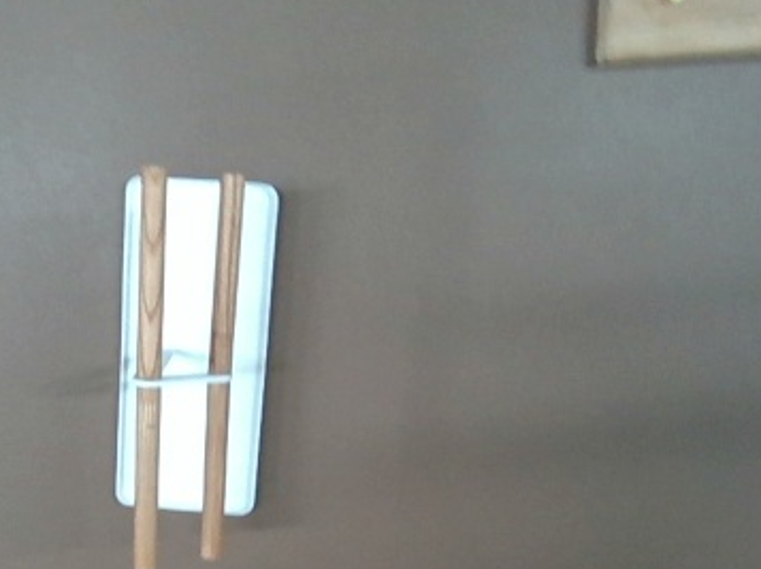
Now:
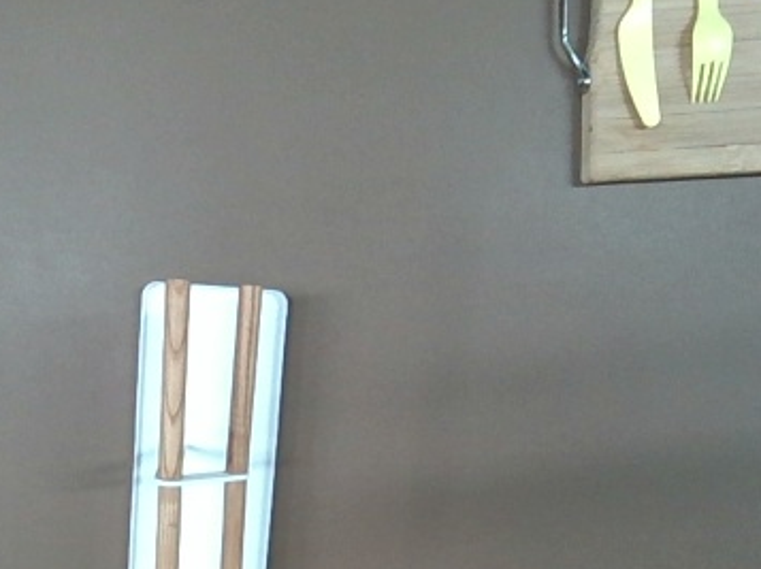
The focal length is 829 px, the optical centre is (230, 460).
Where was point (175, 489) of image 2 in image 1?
[154, 389]
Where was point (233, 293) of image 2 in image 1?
[215, 184]
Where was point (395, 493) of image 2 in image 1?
[389, 399]
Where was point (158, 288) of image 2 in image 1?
[137, 180]
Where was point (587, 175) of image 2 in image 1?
[602, 54]
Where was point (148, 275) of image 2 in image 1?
[132, 169]
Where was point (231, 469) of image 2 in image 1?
[213, 371]
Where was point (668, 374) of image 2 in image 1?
[681, 274]
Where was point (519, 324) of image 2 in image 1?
[523, 221]
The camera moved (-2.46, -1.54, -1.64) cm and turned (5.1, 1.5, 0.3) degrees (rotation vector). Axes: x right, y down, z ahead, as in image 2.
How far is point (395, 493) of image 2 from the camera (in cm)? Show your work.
Same point in image 1: (389, 399)
Lens distortion: small
Without the rotation = (389, 399) rotated by (-5.1, -1.5, -0.3) degrees = (366, 472)
Parallax in x = 366 - 395 = -29 px
Pixels from centre = 366 - 230 = 136 px
Depth = (focal length × move right - pixels from centre × move ahead) / parallax = (829 × (-2.46) - 136 × (-1.64)) / (-29) = (-2039.34 - (-223.04)) / (-29) = -1816.3 / (-29) = 62.6 cm
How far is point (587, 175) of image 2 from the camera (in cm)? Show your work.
Same point in image 1: (602, 54)
Lens distortion: small
Without the rotation = (602, 54) rotated by (-5.1, -1.5, -0.3) degrees = (561, 144)
Parallax in y = 144 - 175 = -31 px
Pixels from centre = 144 - 460 = -316 px
Depth = (focal length × move down - pixels from centre × move ahead) / parallax = (829 × (-1.54) - (-316) × (-1.64)) / (-31) = (-1276.66 - 518.24) / (-31) = -1794.9 / (-31) = 57.9 cm
